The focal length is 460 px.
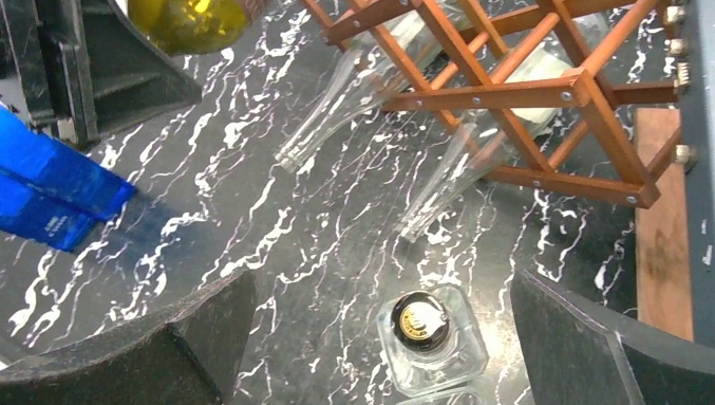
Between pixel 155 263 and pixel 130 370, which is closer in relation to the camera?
pixel 130 370

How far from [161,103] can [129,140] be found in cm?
45.2

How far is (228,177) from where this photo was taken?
2.029 feet

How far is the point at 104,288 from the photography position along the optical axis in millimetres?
597

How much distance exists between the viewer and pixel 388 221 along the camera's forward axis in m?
0.55

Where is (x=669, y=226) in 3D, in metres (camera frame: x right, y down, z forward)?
(0.330, 0.026, 0.460)

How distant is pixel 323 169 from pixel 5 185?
346 millimetres

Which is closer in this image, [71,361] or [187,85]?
[71,361]

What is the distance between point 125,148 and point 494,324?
21.90 inches

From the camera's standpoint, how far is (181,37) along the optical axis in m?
0.27

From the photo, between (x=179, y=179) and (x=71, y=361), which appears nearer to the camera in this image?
(x=71, y=361)

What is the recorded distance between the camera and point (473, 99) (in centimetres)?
40.0

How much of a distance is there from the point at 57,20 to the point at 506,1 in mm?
579

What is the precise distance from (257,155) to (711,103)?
51.2cm

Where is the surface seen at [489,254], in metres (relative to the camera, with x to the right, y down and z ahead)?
(0.149, 0.058, 0.504)

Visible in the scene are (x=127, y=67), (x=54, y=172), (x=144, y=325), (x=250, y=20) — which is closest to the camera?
(x=144, y=325)

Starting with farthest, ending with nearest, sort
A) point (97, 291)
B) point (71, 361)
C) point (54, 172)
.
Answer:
point (97, 291) > point (54, 172) > point (71, 361)

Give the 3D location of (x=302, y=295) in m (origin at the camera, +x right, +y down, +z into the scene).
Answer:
(-0.063, 0.108, 0.534)

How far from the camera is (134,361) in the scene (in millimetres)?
82

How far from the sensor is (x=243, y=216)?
591 millimetres

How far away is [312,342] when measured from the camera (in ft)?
1.68

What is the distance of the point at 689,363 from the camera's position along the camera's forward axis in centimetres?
6.6

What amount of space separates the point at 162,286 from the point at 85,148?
14.50 inches
